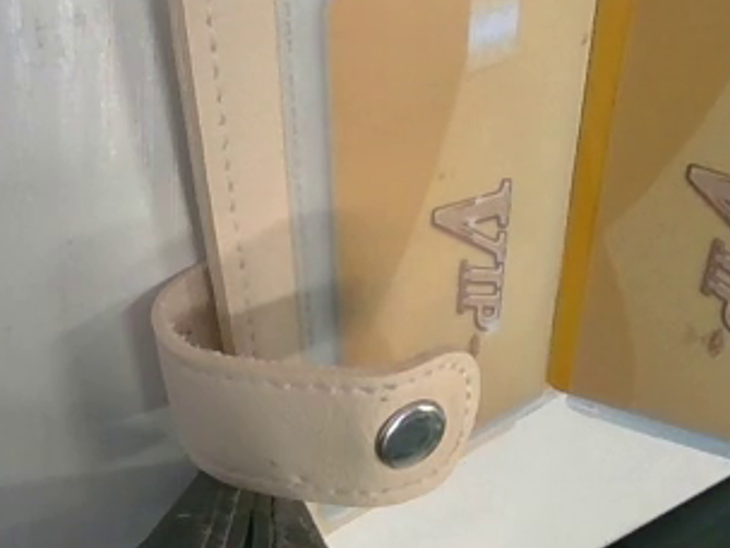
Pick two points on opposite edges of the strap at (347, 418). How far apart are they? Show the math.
Actual size ≈ 4.0 cm
Edges: (162, 357), (459, 455)
Size in the image = sqrt((459 - 162)^2 + (455 - 357)^2) = 313 px
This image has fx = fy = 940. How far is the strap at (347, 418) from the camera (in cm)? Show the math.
Depth = focal length * actual size / size in the image = 940 * 4.0 / 313 = 12.0 cm
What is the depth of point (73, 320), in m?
0.119
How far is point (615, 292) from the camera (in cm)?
16.5
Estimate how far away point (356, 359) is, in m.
0.145
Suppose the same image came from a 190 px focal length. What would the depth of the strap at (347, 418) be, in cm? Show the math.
Depth = focal length * actual size / size in the image = 190 * 4.0 / 313 = 2.4 cm
